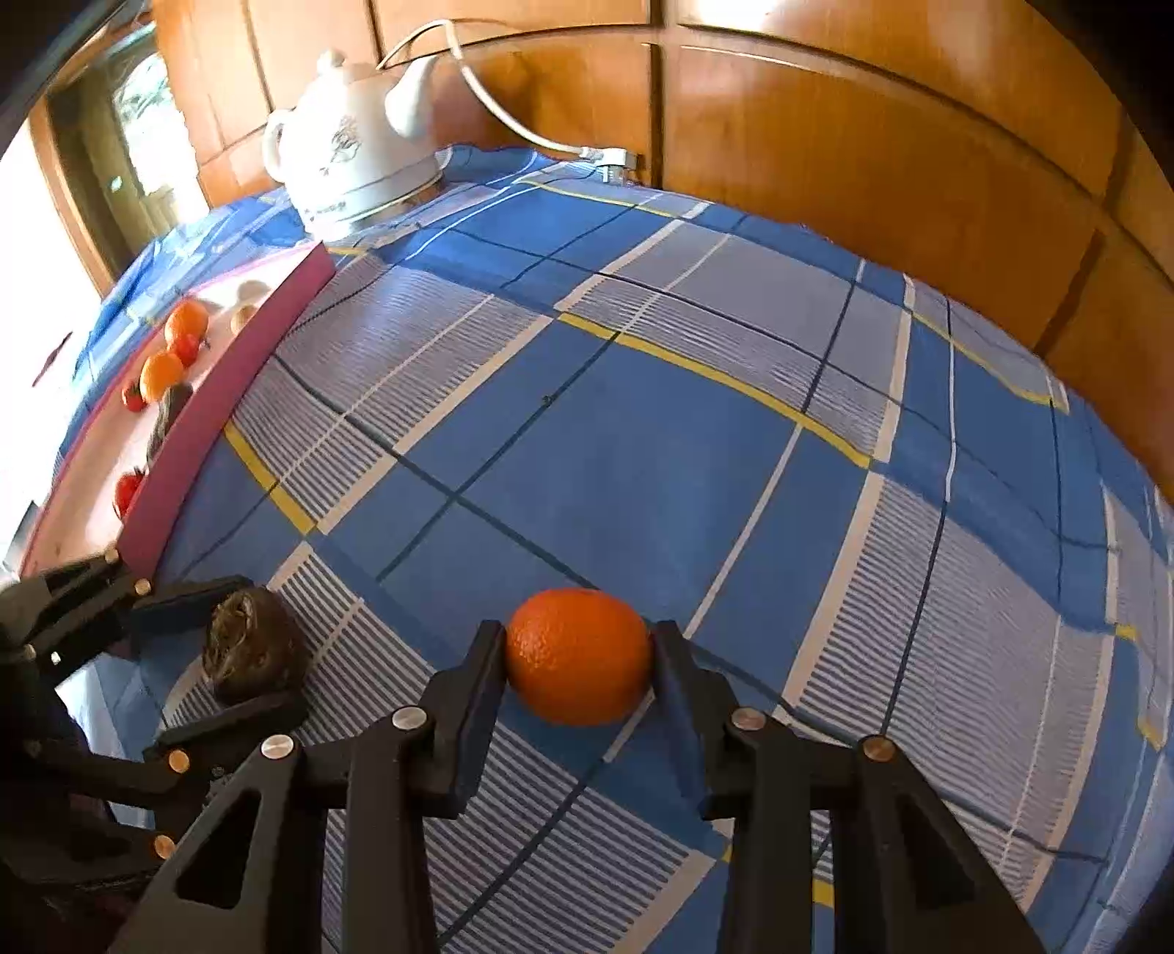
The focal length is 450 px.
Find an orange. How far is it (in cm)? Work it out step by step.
Position in the image: (577, 647)
Edges: (505, 657), (651, 657)
Size in the image = 651 - 505 = 146 px
Actual size ≈ 3.6 cm
Depth = focal length * actual size / size in the image = 450 * 3.6 / 146 = 11.1 cm
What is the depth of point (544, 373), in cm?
19.6
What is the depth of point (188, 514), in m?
0.162
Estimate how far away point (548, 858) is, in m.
0.100
